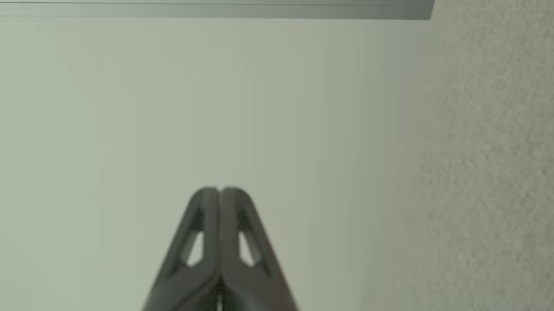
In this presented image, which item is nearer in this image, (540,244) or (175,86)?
(540,244)

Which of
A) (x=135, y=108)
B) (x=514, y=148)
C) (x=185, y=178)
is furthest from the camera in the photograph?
(x=185, y=178)

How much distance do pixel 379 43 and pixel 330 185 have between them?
0.821ft

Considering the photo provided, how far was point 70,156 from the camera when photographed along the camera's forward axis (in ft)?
2.523

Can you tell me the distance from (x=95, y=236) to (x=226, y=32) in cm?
45.9

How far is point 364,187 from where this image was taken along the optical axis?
83.6cm

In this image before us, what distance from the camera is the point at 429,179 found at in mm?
350

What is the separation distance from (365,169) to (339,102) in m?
0.135

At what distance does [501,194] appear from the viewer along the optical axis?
250 millimetres

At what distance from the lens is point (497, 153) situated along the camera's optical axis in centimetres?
25.6

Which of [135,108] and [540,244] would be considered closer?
[540,244]

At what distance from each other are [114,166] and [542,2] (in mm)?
684

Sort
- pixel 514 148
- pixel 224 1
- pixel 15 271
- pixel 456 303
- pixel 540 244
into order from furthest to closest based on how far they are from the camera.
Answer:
pixel 15 271, pixel 224 1, pixel 456 303, pixel 514 148, pixel 540 244

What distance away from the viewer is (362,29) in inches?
26.92

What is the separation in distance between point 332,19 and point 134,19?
269mm

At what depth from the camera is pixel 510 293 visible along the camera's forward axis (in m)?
0.238

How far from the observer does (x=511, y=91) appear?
246 mm

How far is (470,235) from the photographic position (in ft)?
0.925

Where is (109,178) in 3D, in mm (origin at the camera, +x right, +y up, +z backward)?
(-285, -37, -798)

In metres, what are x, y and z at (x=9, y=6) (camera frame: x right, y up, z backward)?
(-0.366, 0.206, -0.636)

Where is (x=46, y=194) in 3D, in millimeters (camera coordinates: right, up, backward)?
(-402, -66, -808)

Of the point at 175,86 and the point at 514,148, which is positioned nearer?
the point at 514,148

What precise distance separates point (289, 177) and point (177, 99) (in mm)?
229
